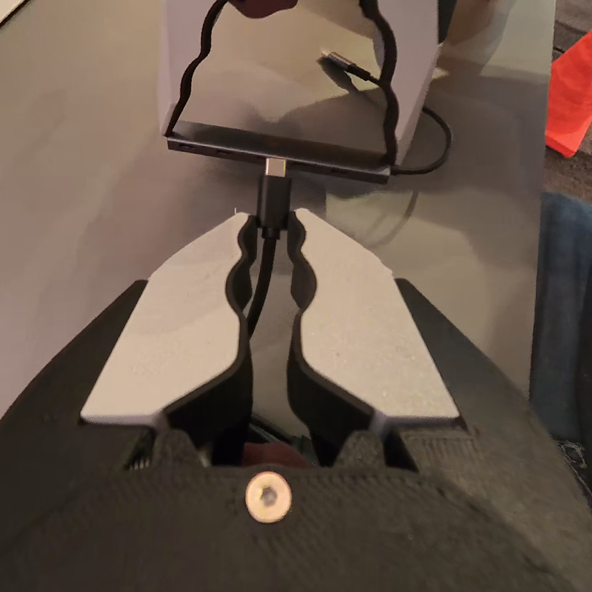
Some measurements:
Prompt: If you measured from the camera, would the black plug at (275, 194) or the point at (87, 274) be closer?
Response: black plug at (275, 194)

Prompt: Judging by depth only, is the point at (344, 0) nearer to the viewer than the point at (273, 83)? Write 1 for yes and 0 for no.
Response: 0

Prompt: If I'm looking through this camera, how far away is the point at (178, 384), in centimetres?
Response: 7.0

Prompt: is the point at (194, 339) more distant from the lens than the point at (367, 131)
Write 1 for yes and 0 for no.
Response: 0

